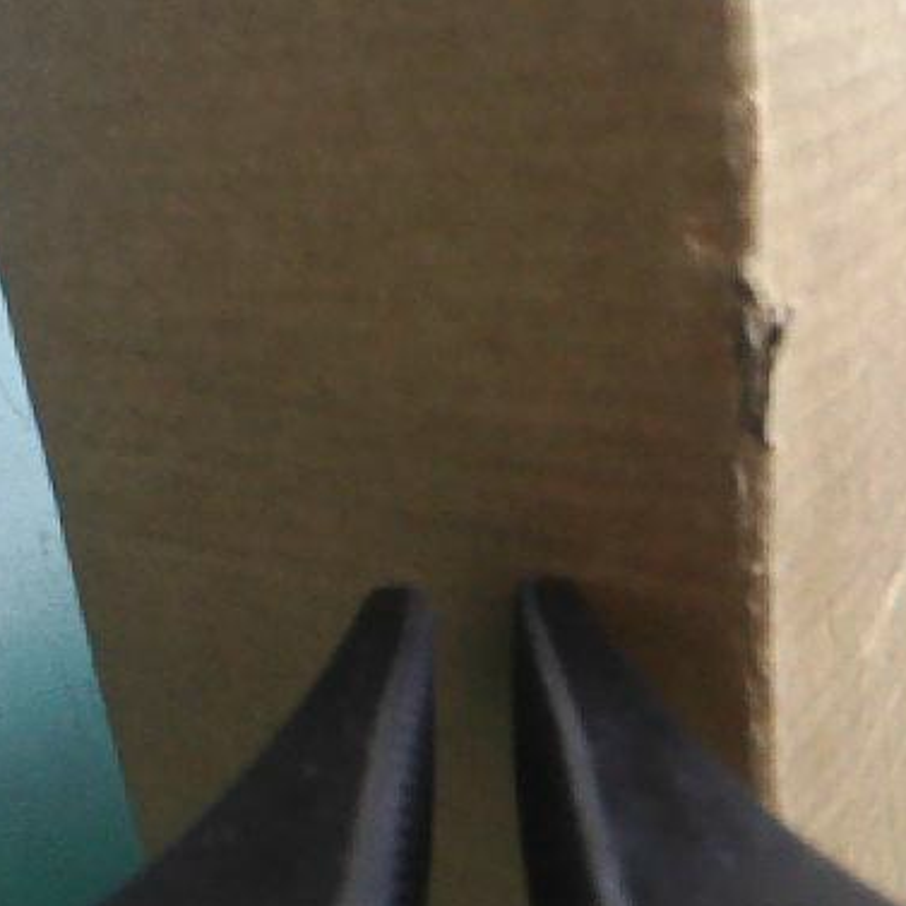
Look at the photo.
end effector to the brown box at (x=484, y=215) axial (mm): 7
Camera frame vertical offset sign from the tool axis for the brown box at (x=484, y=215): up
